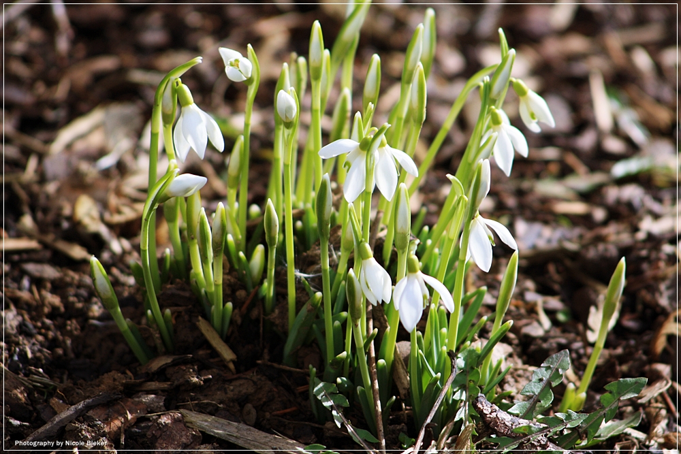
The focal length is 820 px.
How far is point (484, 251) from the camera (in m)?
0.245
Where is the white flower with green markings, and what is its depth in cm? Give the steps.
Position in the image: (194, 128)
Endpoints: (180, 84), (203, 158)
Apparent span = sqrt((203 - 180)**2 + (158 - 84)**2) = 77 px
Actual span ~ 2.4 cm
Distance from the camera = focal length * actual span / apparent span = 820 * 2.4 / 77 = 25.6 cm
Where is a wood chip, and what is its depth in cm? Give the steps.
Position in the image: (217, 343)
Endpoints: (199, 317), (235, 372)
Apparent span = sqrt((235 - 199)**2 + (372 - 317)**2) = 66 px
Actual span ~ 2.4 cm
Distance from the camera = focal length * actual span / apparent span = 820 * 2.4 / 66 = 29.8 cm
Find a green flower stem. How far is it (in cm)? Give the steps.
Position in the image: (246, 142)
Endpoints: (240, 248), (250, 46)
Apparent span = sqrt((250 - 240)**2 + (248 - 46)**2) = 202 px
Actual span ~ 7.1 cm
Distance from the camera = focal length * actual span / apparent span = 820 * 7.1 / 202 = 28.8 cm
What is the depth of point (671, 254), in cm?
38.5
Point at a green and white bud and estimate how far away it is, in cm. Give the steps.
Position in the image: (429, 41)
Endpoints: (426, 78), (430, 8)
Apparent span = sqrt((430 - 426)**2 + (78 - 8)**2) = 70 px
Actual span ~ 2.6 cm
Distance from the camera = focal length * actual span / apparent span = 820 * 2.6 / 70 = 30.5 cm
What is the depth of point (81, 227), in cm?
37.8
